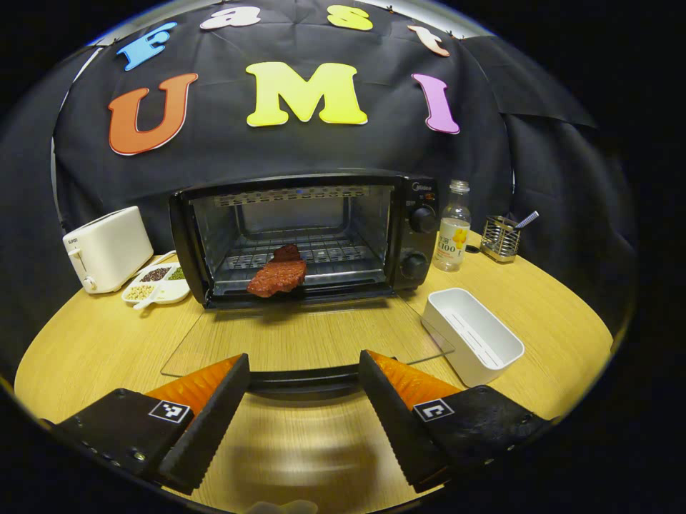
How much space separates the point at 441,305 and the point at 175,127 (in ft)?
2.42

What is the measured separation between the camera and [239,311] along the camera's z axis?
284mm

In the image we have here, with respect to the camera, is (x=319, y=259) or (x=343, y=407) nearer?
(x=343, y=407)

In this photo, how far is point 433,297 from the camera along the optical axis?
0.892 feet

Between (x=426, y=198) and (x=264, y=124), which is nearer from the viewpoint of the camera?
(x=426, y=198)

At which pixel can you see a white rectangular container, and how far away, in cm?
(473, 335), 23.8 cm

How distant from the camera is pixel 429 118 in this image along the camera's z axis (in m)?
0.58

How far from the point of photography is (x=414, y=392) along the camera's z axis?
91mm

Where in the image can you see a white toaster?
(108, 239)

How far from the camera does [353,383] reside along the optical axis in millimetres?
153

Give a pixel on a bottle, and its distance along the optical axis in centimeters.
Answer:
(451, 227), 36.8 centimeters

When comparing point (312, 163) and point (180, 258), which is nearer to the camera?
point (180, 258)

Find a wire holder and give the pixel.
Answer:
(500, 239)

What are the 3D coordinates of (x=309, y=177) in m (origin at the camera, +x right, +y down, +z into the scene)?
(-0.033, -0.096, 0.226)

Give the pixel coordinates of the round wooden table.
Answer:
(87, 350)

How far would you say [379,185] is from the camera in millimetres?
247

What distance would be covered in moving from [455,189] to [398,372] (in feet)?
1.17

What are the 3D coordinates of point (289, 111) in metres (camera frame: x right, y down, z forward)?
(-0.122, -0.444, 0.482)

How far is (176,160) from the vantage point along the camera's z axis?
0.42 m

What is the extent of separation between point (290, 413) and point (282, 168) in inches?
22.62

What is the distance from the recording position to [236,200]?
22.7cm

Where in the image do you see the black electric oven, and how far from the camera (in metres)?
[416, 214], 0.261 metres

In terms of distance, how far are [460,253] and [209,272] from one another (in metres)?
0.41
